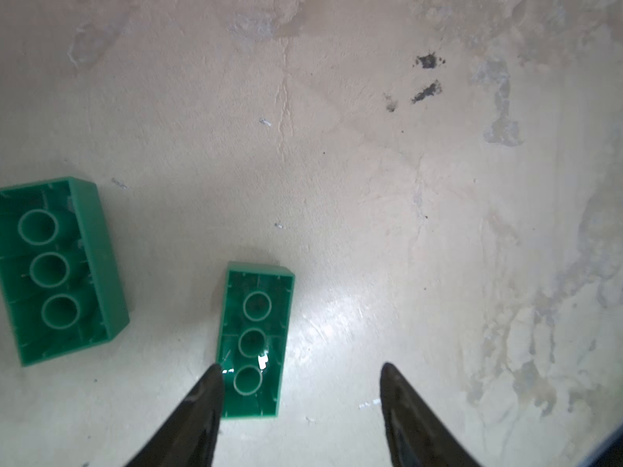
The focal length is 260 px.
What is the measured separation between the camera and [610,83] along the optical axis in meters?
0.21

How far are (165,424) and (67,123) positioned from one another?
13.0cm

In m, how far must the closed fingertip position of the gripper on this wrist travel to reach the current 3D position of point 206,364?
0.07

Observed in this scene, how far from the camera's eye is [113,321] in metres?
0.11

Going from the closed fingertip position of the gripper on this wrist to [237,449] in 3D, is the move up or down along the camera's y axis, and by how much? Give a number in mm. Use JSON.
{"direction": "down", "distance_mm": 61}

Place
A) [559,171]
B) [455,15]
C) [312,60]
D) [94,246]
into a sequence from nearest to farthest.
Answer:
[94,246]
[312,60]
[455,15]
[559,171]

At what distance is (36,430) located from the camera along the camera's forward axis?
11.8 centimetres

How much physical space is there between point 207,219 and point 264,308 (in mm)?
52

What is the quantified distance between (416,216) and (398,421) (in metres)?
0.11

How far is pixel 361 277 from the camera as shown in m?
0.16

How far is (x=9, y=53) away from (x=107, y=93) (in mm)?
41

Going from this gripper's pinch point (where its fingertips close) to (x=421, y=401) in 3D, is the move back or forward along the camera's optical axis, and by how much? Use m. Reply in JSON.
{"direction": "back", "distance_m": 0.017}

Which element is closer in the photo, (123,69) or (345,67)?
(123,69)

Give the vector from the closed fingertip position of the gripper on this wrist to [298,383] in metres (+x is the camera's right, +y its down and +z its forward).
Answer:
(-0.003, 0.032, 0.056)

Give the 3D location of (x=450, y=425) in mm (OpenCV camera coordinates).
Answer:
(92, 120, 183)

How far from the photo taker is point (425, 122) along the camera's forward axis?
16.7 cm

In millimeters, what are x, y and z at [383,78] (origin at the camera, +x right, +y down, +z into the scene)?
(43, -88, 158)

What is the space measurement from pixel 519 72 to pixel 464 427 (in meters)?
0.23

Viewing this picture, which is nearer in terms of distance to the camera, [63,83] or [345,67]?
[63,83]

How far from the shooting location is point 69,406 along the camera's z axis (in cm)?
12.1

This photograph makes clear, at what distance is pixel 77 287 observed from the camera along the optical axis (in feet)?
0.36

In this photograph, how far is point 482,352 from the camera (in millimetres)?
188

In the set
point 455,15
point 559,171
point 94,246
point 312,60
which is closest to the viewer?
point 94,246

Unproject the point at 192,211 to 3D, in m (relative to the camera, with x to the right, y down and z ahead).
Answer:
(-0.061, -0.011, 0.131)

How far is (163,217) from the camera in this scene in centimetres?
12.7

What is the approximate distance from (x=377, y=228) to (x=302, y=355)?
3.25 inches

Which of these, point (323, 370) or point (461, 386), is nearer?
point (323, 370)
